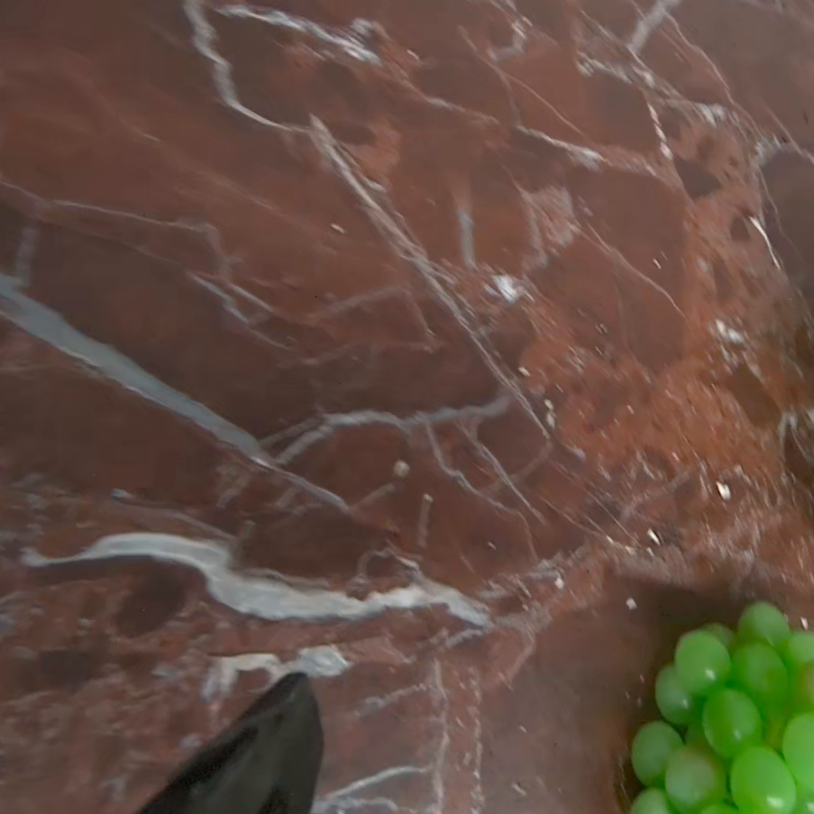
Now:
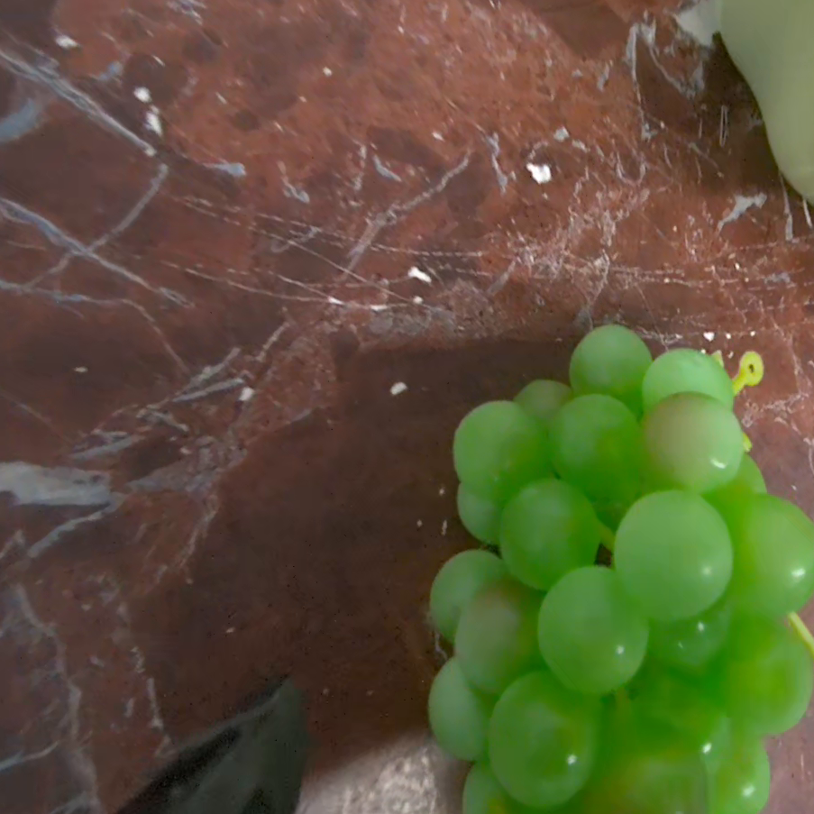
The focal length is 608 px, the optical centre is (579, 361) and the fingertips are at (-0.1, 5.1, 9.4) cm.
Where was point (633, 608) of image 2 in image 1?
[790, 778]
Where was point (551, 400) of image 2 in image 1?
[728, 639]
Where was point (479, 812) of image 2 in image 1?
out of view
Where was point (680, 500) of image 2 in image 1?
out of view
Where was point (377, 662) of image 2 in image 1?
[589, 781]
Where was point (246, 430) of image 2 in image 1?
[554, 604]
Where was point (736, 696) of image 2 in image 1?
out of view
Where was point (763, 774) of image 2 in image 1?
out of view
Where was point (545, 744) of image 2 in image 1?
out of view
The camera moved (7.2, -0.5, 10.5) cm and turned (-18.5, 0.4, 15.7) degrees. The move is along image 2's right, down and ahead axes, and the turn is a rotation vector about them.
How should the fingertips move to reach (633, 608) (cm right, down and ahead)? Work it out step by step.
In image 1: (790, 778)
Lens distortion: small
Without the rotation = (790, 778) rotated by (18.5, -0.4, -15.7) degrees = (825, 477)
Shift in x = 825 - 633 = 192 px
Pixels from centre = 825 - 579 = 246 px
Depth = (focal length * move right - pixels from centre * move ahead) / shift = (608 * 7.2 - 246 * 10.5) / 192 = (4377.6 - 2583) / 192 = 1794.6 / 192 = 9.3 cm
Right of the camera: about 0.8 cm
Down from the camera: about 3.6 cm
From the fingertips = (right, down, depth) - fingertips = (0.8, 3.6, 9.3) - (-0.1, 5.1, 9.4) = (0.9, -1.5, -0.1) cm
Between the fingers? maybe
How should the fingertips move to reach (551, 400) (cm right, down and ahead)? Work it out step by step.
In image 1: (728, 639)
Lens distortion: small
Without the rotation = (728, 639) rotated by (18.5, -0.4, -15.7) degrees = (751, 383)
Shift in x = 751 - 551 = 200 px
Pixels from centre = 751 - 579 = 172 px
Depth = (focal length * move right - pixels from centre * move ahead) / shift = (608 * 7.2 - 172 * 10.5) / 200 = (4377.6 - 1806) / 200 = 2571.6 / 200 = 12.9 cm
Right of the camera = (x - centre x) * depth / focal length = (551 - 579) * 12.9 / 608 = -0.6 cm
Down from the camera = (y - centre y) * depth / focal length = (400 - 361) * 12.9 / 608 = 0.8 cm
From the fingertips = (right, down, depth) - fingertips = (-0.6, 0.8, 12.9) - (-0.1, 5.1, 9.4) = (-0.5, -4.3, 3.5) cm
Between the fingers? no
